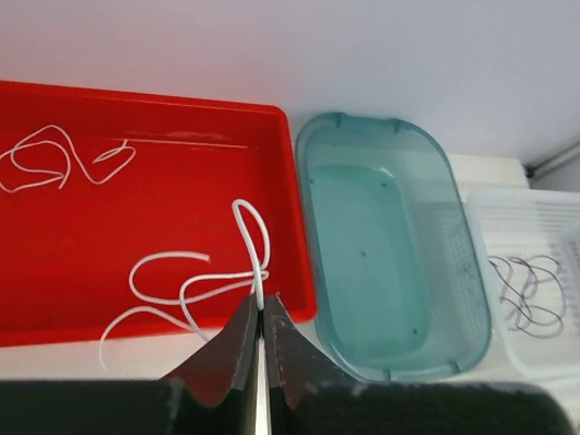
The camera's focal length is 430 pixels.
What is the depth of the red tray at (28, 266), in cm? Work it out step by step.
True size ≈ 26.7 cm
Edge pixels: (114, 92), (114, 316)
Size in pixels = 316 - 92 = 224 px
Distance from the camera = focal length * true size / size in pixels = 430 * 26.7 / 224 = 51.3 cm
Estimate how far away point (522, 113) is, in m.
0.67
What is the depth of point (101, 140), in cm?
56.2
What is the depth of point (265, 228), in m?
0.57
